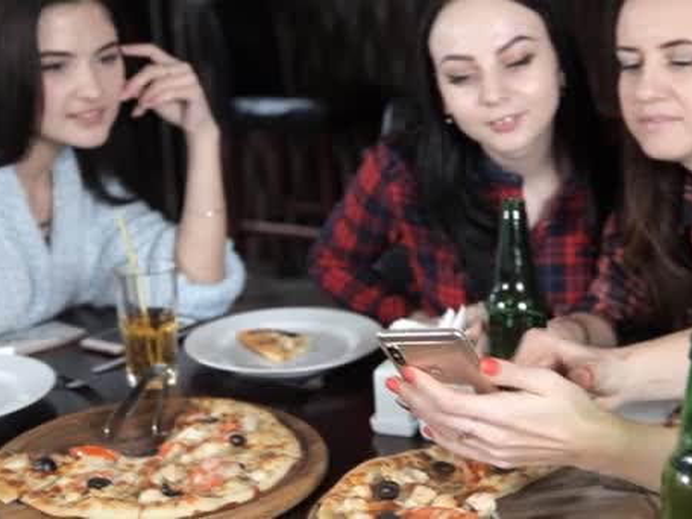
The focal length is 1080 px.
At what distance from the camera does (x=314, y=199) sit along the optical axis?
5281 mm

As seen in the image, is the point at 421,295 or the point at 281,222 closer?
the point at 421,295

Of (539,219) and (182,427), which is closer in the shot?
(182,427)

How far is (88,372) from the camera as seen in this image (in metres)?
1.72

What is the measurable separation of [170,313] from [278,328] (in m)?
0.29

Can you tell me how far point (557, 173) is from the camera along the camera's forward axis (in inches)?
85.5

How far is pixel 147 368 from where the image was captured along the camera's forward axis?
163 centimetres

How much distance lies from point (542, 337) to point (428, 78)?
2.74ft

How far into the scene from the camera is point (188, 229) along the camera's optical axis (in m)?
2.26

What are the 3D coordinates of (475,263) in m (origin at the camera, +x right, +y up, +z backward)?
(0.26, -0.01, -2.19)

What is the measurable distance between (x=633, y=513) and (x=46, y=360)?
3.42 ft

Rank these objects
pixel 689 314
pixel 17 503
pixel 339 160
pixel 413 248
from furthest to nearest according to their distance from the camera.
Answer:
pixel 339 160 → pixel 413 248 → pixel 689 314 → pixel 17 503

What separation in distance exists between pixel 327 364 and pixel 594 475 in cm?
52

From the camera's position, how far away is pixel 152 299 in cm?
166

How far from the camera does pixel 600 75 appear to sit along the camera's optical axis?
14.0 ft

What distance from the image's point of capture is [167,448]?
1.38 metres

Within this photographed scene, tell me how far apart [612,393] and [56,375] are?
0.85 m

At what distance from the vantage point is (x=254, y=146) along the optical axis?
5.38 metres

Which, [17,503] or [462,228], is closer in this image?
[17,503]

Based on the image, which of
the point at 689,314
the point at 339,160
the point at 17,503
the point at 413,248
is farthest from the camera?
the point at 339,160

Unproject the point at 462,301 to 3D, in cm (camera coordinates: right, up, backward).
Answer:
(24, -9, -223)

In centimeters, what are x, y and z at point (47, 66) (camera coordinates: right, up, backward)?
(-57, 37, -209)

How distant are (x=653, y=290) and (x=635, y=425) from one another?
2.62ft
